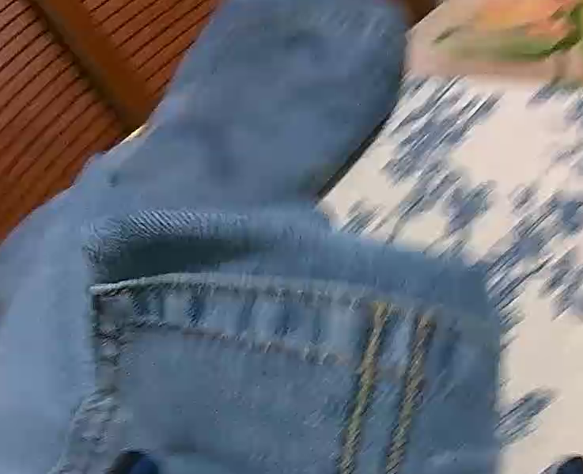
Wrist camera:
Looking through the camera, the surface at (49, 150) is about 68.2 cm away.
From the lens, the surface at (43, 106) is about 66.2 cm away.
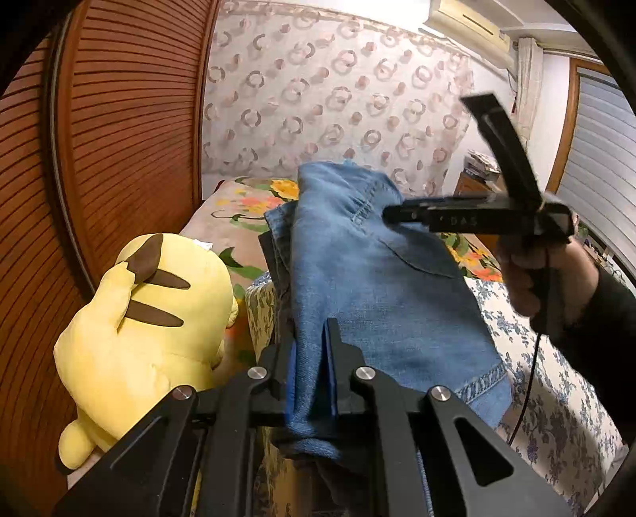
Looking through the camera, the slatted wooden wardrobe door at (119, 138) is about 37.8 cm away.
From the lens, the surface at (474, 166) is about 166.8 cm away.
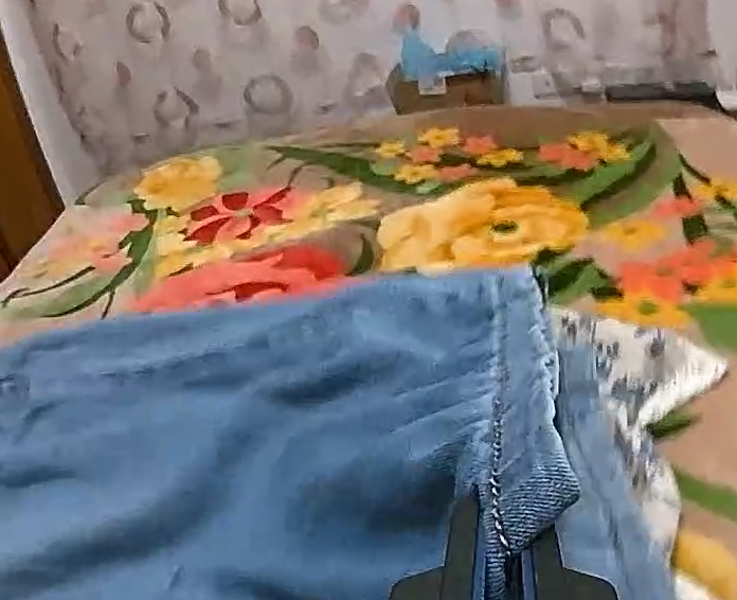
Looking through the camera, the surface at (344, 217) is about 109.2 cm away.
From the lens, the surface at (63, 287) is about 108.6 cm away.
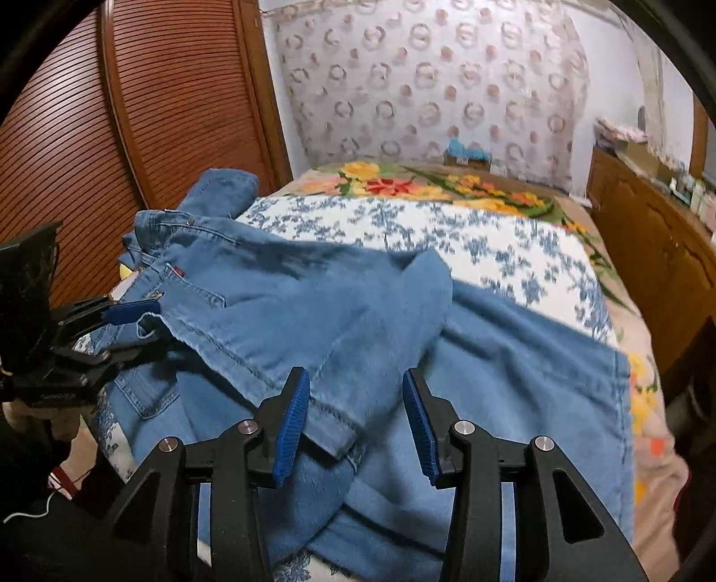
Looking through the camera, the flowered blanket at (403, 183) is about 118.2 cm away.
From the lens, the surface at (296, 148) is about 198.4 cm away.
